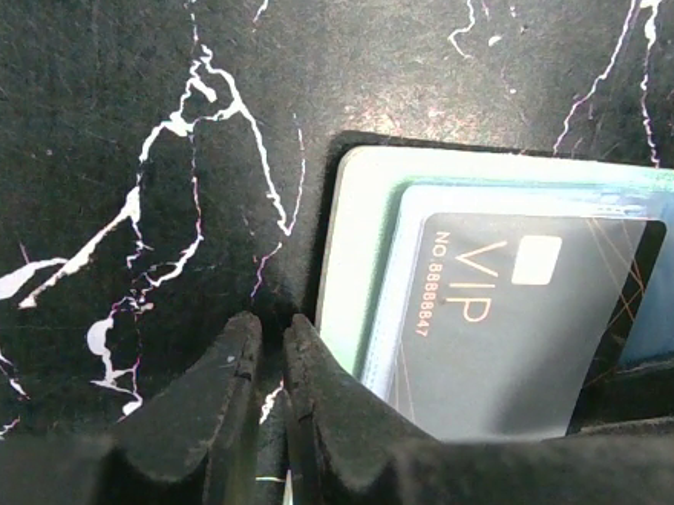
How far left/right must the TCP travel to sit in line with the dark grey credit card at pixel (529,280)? Right 5.6 cm.
